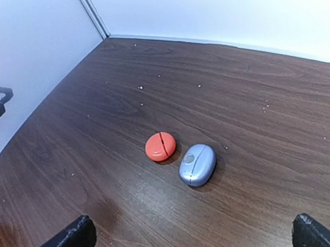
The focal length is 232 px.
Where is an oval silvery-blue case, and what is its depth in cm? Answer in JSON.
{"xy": [197, 164], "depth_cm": 31.0}
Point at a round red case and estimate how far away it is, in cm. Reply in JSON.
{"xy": [160, 146], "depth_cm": 35.8}
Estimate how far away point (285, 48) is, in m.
0.460
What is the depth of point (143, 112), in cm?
45.3
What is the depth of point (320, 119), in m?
0.323
